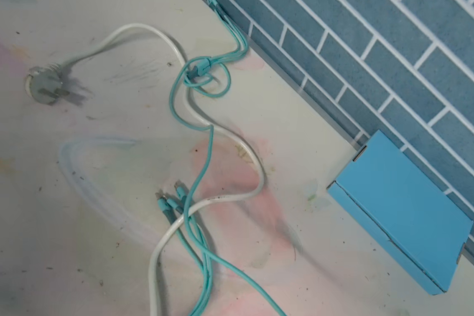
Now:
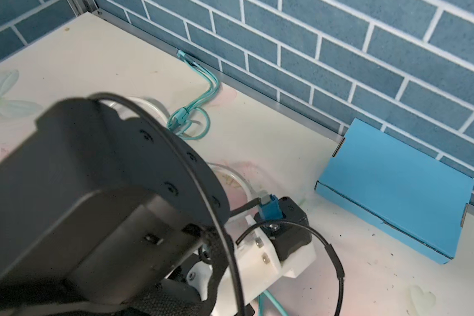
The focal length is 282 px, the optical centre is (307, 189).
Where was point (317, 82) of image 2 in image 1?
[353, 82]
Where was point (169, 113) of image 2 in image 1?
[187, 58]
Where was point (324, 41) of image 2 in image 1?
[377, 43]
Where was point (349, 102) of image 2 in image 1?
[378, 112]
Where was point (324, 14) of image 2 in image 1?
[389, 17]
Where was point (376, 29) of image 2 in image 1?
[437, 51]
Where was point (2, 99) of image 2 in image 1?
out of view
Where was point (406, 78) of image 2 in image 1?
[447, 108]
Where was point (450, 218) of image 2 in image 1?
[449, 253]
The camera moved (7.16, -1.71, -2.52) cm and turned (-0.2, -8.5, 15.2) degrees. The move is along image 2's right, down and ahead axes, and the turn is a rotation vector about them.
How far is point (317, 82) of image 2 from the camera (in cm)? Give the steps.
In image 1: (353, 82)
Lens distortion: small, but non-square pixels can throw off triangulation
Estimated depth ≈ 43.2 cm
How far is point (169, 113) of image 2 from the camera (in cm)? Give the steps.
In image 1: (187, 58)
Lens distortion: small, but non-square pixels can throw off triangulation
Estimated depth ≈ 44.6 cm
